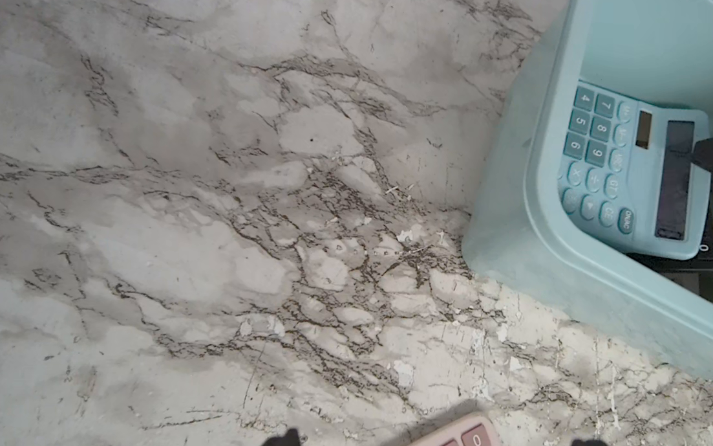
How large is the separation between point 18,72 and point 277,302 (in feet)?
0.654

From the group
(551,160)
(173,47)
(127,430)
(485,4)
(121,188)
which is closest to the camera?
(551,160)

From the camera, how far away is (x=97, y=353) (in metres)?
0.268

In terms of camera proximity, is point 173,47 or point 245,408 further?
point 173,47

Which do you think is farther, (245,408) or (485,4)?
(485,4)

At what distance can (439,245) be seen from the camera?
0.322 m

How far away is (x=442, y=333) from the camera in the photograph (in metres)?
0.306

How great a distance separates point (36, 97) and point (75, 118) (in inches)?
0.89

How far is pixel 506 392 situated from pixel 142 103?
307mm

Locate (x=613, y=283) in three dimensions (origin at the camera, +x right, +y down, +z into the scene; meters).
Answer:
(0.118, 0.026, 0.182)

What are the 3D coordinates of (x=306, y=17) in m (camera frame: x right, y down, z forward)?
(-0.036, -0.150, 0.347)

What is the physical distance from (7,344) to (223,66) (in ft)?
0.630

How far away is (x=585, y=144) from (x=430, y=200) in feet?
0.392

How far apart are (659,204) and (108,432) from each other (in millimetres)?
365

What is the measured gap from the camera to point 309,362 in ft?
0.938

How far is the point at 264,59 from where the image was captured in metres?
0.330

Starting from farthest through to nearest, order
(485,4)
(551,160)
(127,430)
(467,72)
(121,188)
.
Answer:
(485,4) > (467,72) > (121,188) > (127,430) > (551,160)

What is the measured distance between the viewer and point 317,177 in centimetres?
31.6

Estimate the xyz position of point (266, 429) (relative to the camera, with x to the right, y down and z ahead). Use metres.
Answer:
(-0.050, 0.114, 0.273)

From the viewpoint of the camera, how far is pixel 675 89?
299 millimetres

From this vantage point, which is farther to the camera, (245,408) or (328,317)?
(328,317)

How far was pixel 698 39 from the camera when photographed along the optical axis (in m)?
0.261

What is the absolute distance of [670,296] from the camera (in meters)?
0.179
